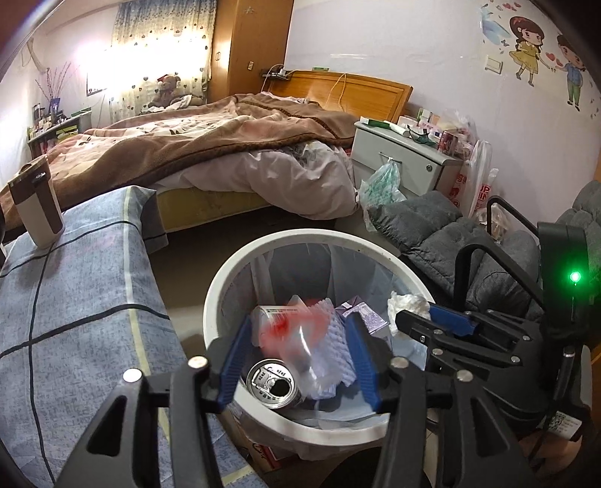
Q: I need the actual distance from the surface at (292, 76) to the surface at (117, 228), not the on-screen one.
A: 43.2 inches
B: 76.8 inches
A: B: 76.8 inches
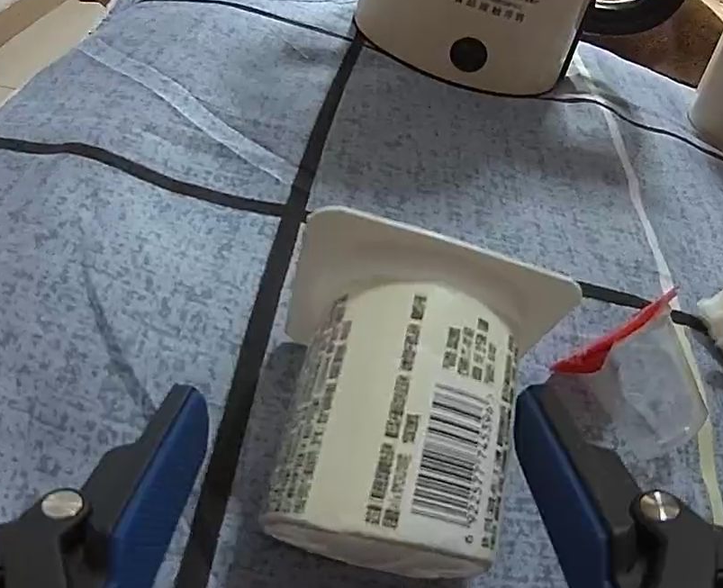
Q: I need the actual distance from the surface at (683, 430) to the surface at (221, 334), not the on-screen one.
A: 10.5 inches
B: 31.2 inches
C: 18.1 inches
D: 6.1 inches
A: D: 6.1 inches
